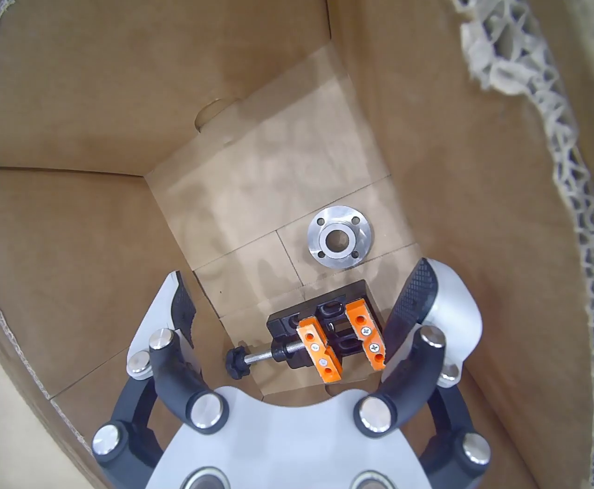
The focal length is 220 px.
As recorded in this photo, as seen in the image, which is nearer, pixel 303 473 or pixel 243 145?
pixel 303 473

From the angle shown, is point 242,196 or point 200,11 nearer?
point 200,11

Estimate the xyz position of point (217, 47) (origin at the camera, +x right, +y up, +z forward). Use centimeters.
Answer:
(-5.0, 12.4, 13.5)

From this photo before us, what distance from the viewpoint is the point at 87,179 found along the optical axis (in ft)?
0.601

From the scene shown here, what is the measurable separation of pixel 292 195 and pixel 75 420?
21.8 centimetres

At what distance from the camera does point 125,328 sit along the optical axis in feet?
0.557

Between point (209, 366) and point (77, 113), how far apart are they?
0.239 metres

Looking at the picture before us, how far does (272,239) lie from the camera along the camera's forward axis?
229mm

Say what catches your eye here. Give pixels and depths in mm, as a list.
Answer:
- round metal flange [339,237]: 212 mm

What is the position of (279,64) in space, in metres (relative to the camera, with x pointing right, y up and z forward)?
(-0.014, 0.147, 0.180)

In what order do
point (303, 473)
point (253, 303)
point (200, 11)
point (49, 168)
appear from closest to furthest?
point (303, 473), point (200, 11), point (49, 168), point (253, 303)

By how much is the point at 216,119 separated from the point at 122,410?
0.224 m

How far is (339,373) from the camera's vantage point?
0.671 feet

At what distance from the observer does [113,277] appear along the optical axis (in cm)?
17.6

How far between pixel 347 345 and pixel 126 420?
0.181 m

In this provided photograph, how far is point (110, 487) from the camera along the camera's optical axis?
4.55 inches

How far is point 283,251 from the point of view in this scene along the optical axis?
22.9cm

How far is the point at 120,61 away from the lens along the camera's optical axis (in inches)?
4.37
